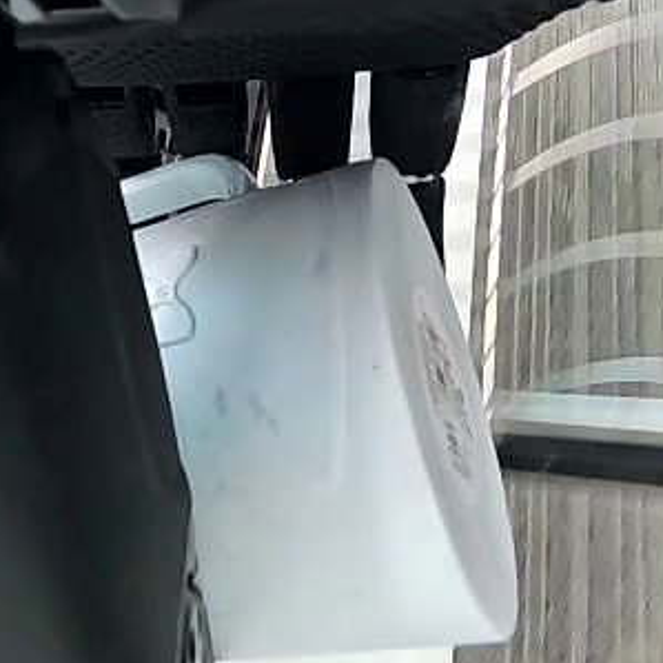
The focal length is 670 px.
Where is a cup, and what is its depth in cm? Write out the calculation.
Location: (320, 393)
Edge pixels: (282, 182), (373, 650)
Size in pixels = sqrt((373 - 282)^2 + (650 - 182)^2) = 477 px
True size: about 7.2 cm
Distance = focal length * true size / size in pixels = 670 * 7.2 / 477 = 10.1 cm
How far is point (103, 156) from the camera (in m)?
0.069
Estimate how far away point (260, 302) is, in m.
0.101
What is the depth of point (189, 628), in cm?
8.0
